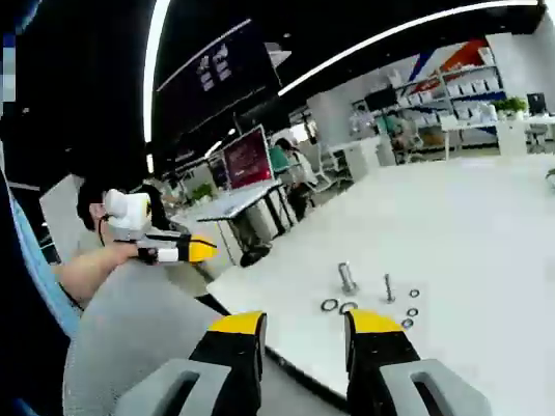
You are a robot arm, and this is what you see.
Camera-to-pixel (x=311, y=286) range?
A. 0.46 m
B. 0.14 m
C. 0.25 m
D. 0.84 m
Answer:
A
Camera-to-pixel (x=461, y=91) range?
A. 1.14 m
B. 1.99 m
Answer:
B
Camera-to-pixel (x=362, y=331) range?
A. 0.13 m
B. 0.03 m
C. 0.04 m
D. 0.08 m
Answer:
D
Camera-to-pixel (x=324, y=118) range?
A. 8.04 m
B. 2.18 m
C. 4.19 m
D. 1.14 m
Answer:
C
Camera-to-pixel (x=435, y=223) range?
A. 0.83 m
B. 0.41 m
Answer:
B
